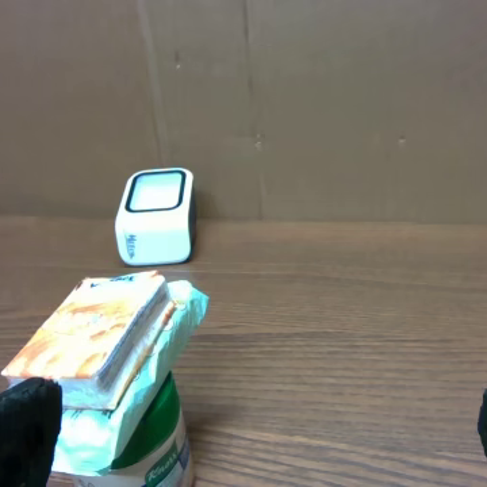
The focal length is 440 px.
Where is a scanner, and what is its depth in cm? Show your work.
Position in the image: (157, 214)
Opposite edges: (117, 217), (194, 217)
Apparent span = 194 - 117 = 77 px
Actual span ≈ 9.3 cm
Depth = focal length * actual span / apparent span = 440 * 9.3 / 77 = 53.1 cm
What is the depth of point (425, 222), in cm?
60.7
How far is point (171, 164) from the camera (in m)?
0.655
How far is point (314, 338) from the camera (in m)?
0.398
